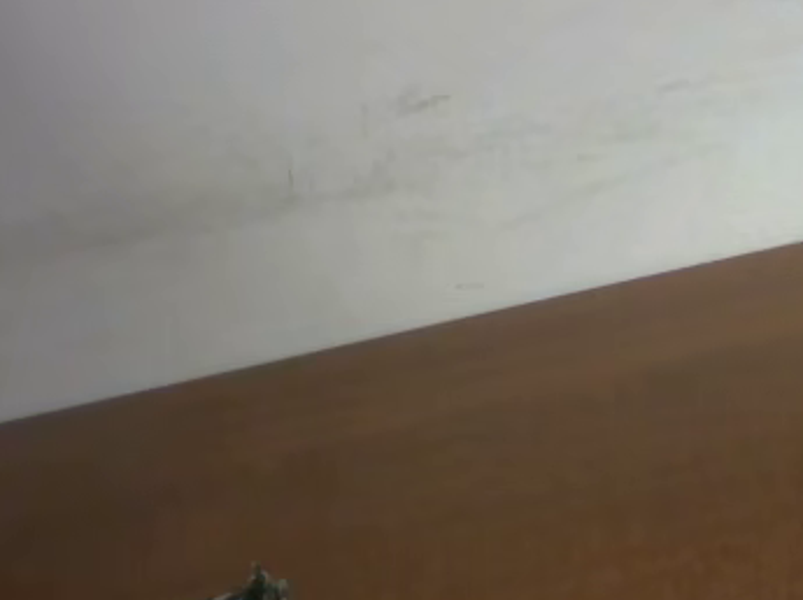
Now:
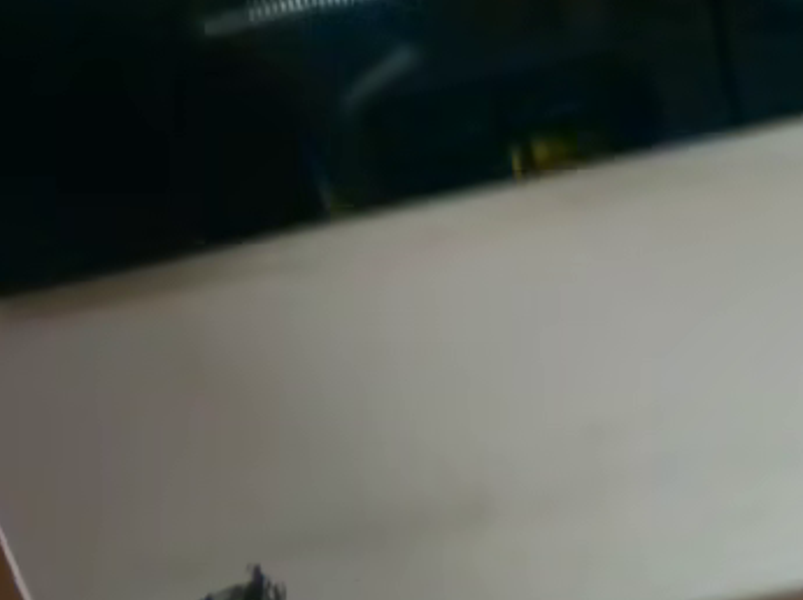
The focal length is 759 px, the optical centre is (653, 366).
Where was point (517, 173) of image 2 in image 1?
out of view
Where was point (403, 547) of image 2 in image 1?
[197, 242]
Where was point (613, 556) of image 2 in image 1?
[444, 248]
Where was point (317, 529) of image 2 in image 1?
[82, 222]
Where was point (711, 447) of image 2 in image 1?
[548, 123]
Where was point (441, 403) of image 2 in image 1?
[214, 63]
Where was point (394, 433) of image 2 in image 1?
[159, 102]
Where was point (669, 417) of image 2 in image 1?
[498, 86]
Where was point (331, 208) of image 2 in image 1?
out of view
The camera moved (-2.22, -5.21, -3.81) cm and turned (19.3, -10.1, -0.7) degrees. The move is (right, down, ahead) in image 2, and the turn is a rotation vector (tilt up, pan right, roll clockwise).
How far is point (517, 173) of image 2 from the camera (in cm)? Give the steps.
Same point in image 1: out of view, so can't triangulate
Estimated depth: about 63.7 cm
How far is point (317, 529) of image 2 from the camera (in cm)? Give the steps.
Same point in image 1: (82, 222)
Lens distortion: too large to triangulate
Estimated depth: about 64.6 cm
